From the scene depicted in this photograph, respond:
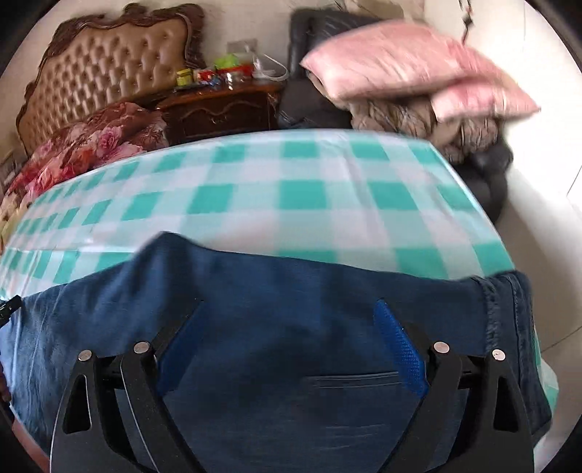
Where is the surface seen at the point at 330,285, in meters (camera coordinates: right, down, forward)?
(0.027, 0.031, 0.153)

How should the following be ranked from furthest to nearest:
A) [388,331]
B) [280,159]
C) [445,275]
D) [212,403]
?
[280,159]
[445,275]
[212,403]
[388,331]

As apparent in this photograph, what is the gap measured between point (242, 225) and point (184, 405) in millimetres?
182

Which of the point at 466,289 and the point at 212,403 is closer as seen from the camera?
the point at 212,403

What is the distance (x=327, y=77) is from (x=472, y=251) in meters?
0.547

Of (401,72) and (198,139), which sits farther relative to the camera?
(198,139)

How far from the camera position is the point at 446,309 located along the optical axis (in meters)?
0.129

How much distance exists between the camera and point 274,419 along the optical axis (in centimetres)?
10.7

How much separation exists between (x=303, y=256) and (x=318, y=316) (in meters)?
0.071

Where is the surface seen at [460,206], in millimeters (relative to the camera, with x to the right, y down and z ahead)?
(237, -50, 249)

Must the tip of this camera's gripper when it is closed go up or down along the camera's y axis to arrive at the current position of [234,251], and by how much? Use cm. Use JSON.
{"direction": "up", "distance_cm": 2.7}

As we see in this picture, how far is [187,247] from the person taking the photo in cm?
18.8

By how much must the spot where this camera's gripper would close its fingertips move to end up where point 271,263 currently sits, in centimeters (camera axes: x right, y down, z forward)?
(-1.7, -2.0, 4.0)

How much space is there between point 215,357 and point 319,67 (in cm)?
76.2

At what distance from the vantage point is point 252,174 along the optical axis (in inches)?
11.69

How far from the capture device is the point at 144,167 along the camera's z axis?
344 millimetres

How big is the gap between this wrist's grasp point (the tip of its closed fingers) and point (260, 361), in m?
0.048

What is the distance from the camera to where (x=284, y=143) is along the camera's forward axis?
0.350 m

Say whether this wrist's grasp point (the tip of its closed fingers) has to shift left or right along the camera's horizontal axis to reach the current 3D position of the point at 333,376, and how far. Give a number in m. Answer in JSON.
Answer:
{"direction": "right", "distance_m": 0.025}

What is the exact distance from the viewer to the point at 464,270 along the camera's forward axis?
18.5cm

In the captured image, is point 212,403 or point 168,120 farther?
point 168,120

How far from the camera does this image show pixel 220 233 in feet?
0.754

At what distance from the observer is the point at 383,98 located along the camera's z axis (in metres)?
0.487

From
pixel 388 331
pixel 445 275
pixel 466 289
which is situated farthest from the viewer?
pixel 445 275

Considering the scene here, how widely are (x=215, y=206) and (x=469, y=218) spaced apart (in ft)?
1.097

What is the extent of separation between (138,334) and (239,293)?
0.331 feet

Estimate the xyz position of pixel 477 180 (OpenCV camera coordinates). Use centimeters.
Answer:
(64.5, -21.3, 56.6)
